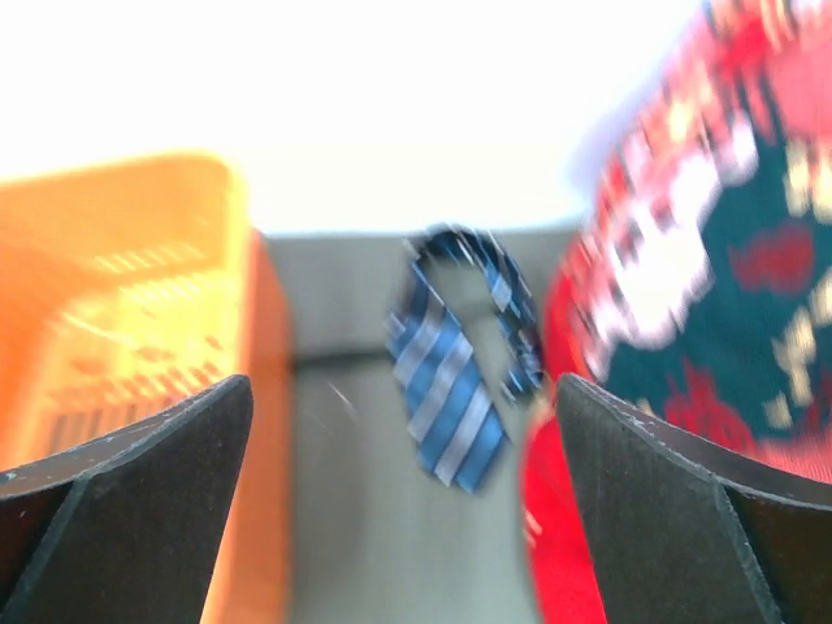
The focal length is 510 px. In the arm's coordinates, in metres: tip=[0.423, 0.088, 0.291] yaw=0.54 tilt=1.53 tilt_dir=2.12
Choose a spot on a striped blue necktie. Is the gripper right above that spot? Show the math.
Striped blue necktie: at (455, 425)
Spot straight below the gripper: (451, 573)
Error right in the image ~ 0.008 m
Error up in the image ~ 0.107 m
Image right, in the arm's axes = (cos(yaw), sin(yaw)) = (cos(0.54), sin(0.54)) = (0.858, 0.514)
Image up, in the arm's axes = (-sin(yaw), cos(yaw)) = (-0.514, 0.858)
Move = error right * image right + error up * image up = 0.008 * (0.858, 0.514) + 0.107 * (-0.514, 0.858) = (-0.048, 0.096) m
Goal = tip + move = (0.423, 0.088) + (-0.048, 0.096) = (0.375, 0.184) m
Distance to move = sqrt((-0.048)**2 + 0.096**2) = 0.107 m
Lined up (within 0.02 m)? 0.107 >= 0.02, so no
